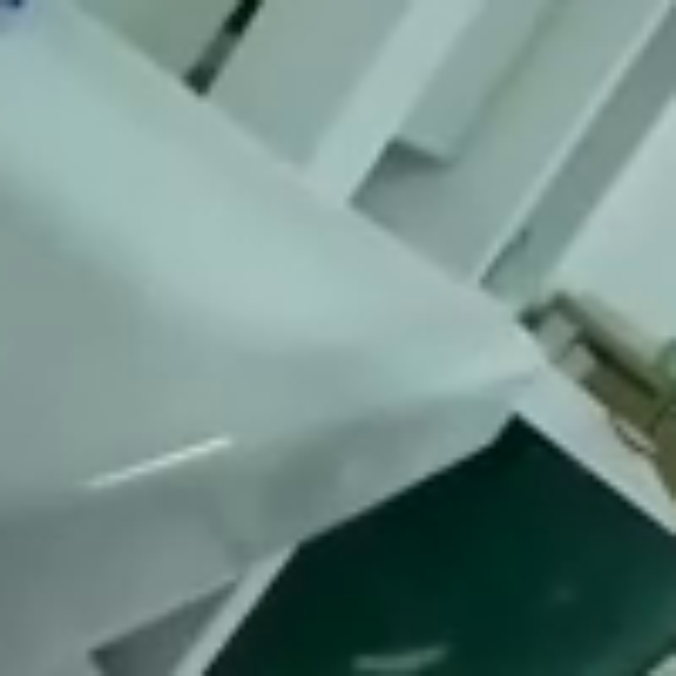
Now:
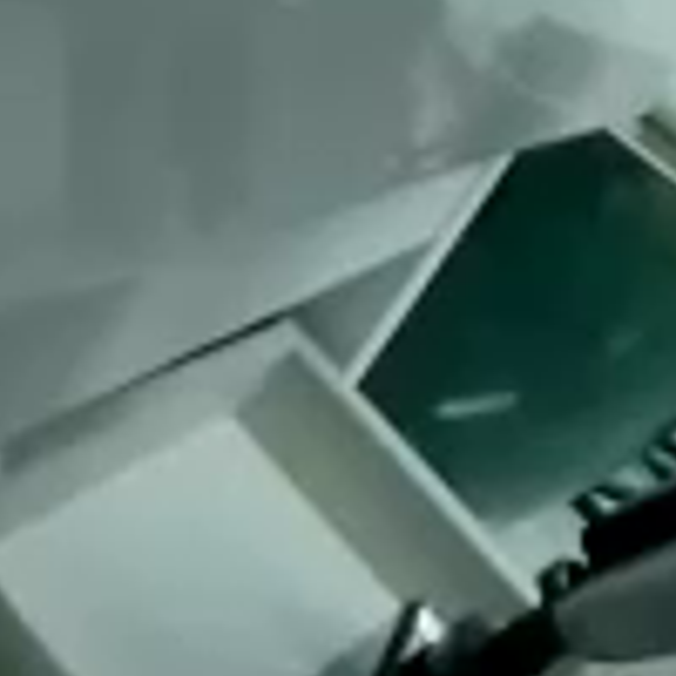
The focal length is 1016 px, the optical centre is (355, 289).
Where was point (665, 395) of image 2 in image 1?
[605, 656]
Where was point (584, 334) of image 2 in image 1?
[514, 590]
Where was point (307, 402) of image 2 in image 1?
out of view
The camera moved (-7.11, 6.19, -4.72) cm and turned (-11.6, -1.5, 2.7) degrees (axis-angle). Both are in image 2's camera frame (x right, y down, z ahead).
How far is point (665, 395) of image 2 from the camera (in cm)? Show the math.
In image 1: (605, 656)
Lens distortion: too large to triangulate
Estimated depth ≈ 114.3 cm
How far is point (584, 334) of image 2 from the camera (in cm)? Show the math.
In image 1: (514, 590)
Lens distortion: too large to triangulate
Estimated depth ≈ 105.9 cm
